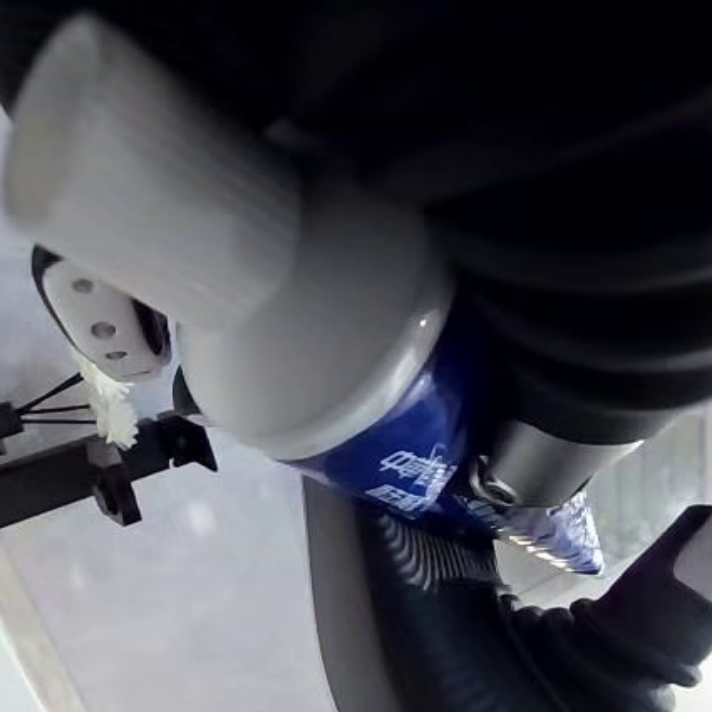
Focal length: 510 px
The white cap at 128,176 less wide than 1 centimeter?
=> Nope.
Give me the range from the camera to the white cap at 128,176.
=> 5.1 centimeters.
